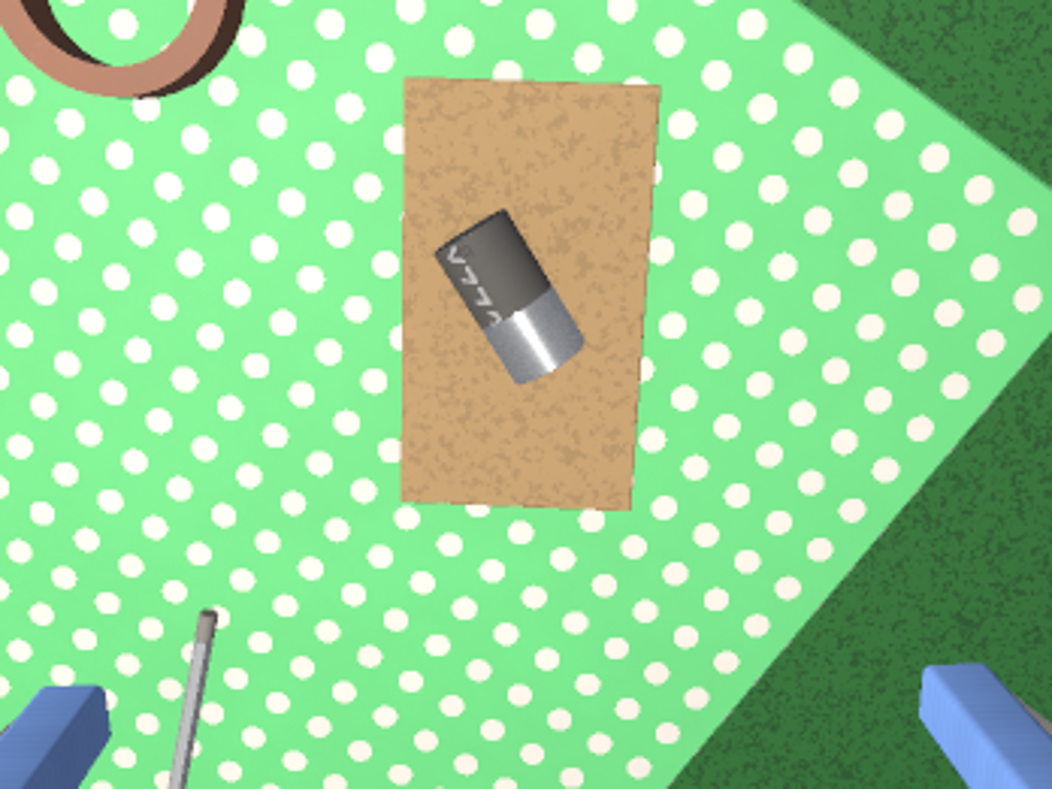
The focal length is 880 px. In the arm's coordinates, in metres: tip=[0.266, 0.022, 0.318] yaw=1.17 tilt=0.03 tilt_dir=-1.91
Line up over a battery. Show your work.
Battery: pixel (509, 297)
Where the gripper would land: (525, 301)
Gap right in the image ≈ -0.006 m
Gap up in the image ≈ 0.001 m
Image right, in the arm's axes = (cos(yaw), sin(yaw)) = (cos(1.17), sin(1.17)) = (0.390, 0.921)
Image up, in the arm's axes = (-sin(yaw), cos(yaw)) = (-0.921, 0.390)
Move = gap right × image right + gap up × image up = -0.006 × (0.390, 0.921) + 0.001 × (-0.921, 0.390) = (-0.003, -0.005) m
Target = tip + move = (0.266, 0.022) + (-0.003, -0.005) = (0.263, 0.017) m
Distance to move = √((-0.003)² + (-0.005)²) = 0.006 m
Lined up before moving (within 0.02 m)? 0.006 < 0.02, so yes
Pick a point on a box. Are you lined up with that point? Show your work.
Box: pixel (584, 243)
Where the gripper would land: (525, 301)
Gap right in the image ≈ 0.024 m
Gap up in the image ≈ 0.017 m
Image right, in the arm's axes = (cos(yaw), sin(yaw)) = (cos(1.17), sin(1.17)) = (0.390, 0.921)
Image up, in the arm's axes = (-sin(yaw), cos(yaw)) = (-0.921, 0.390)
Move = gap right × image right + gap up × image up = 0.024 × (0.390, 0.921) + 0.017 × (-0.921, 0.390) = (-0.006, 0.029) m
Target = tip + move = (0.266, 0.022) + (-0.006, 0.029) = (0.260, 0.051) m
Distance to move = √((-0.006)² + 0.029²) = 0.030 m
Lined up (within 0.02 m)? 0.030 ≥ 0.02, so no
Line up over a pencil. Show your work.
Pencil: pixel (188, 724)
Where the gripper would land: (525, 301)
Gap right in the image ≈ -0.176 m
Gap up in the image ≈ -0.231 m
Image right, in the arm's axes = (cos(yaw), sin(yaw)) = (cos(1.17), sin(1.17)) = (0.390, 0.921)
Image up, in the arm's axes = (-sin(yaw), cos(yaw)) = (-0.921, 0.390)
Move = gap right × image right + gap up × image up = -0.176 × (0.390, 0.921) + (-0.231) × (-0.921, 0.390) = (0.144, -0.252) m
Target = tip + move = (0.266, 0.022) + (0.144, -0.252) = (0.410, -0.230) m
Distance to move = √(0.144² + (-0.252)²) = 0.290 m
Lined up before moving (within 0.02 m)? 0.290 ≥ 0.02, so no
